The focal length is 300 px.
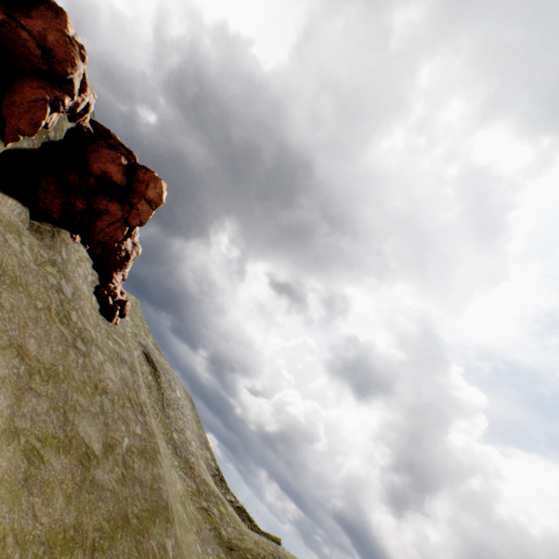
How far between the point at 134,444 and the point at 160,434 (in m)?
17.5

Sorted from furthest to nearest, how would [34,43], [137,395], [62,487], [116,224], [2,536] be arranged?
1. [116,224]
2. [137,395]
3. [34,43]
4. [62,487]
5. [2,536]

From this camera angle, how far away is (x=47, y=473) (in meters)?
10.9

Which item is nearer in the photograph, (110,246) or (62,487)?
(62,487)

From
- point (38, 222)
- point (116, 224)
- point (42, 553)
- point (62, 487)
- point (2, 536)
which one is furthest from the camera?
point (116, 224)

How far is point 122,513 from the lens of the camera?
1362 centimetres

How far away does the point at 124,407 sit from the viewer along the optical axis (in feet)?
59.5

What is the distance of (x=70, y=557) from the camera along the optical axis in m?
10.2

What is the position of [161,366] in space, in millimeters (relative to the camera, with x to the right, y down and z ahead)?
(-18418, 13388, 46705)

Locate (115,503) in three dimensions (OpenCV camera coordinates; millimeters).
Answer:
(-7287, 9928, 13522)

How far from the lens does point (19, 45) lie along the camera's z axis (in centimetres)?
1403

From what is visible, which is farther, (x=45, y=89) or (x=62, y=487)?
(x=45, y=89)

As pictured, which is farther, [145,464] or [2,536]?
[145,464]

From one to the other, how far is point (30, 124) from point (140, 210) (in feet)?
31.4

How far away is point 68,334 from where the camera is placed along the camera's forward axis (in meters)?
15.8

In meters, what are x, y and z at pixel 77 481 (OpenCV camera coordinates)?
(-8.00, 7.97, 12.06)

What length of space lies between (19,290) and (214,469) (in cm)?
5412

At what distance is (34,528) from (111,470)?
523 cm

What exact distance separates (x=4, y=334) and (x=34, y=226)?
8.94 m

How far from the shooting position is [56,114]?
57.9 ft

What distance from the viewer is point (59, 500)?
1087cm

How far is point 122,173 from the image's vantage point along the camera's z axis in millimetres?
23179

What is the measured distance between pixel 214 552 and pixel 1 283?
27353 mm
